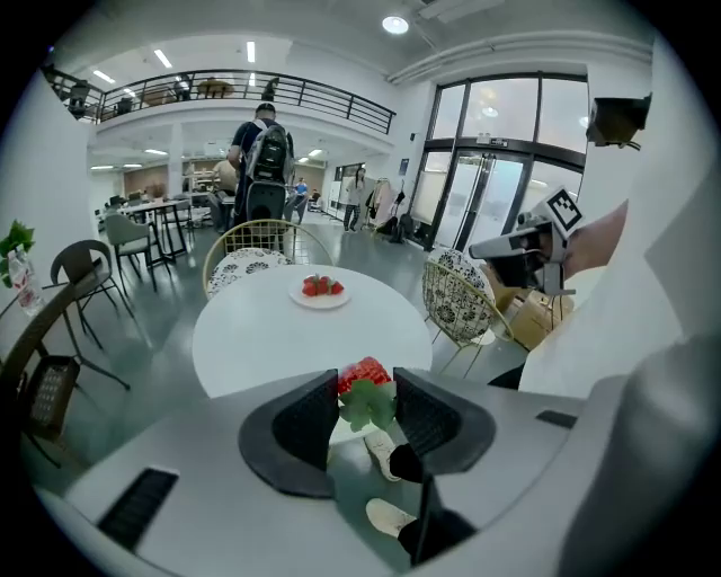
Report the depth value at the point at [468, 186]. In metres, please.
2.92
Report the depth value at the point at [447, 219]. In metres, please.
3.47
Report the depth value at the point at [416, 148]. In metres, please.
3.46
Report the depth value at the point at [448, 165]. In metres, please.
3.09
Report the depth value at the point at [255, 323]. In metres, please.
0.28
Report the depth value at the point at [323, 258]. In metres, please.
2.38
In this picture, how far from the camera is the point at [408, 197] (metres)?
4.06
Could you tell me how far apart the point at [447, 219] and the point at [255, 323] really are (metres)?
4.15
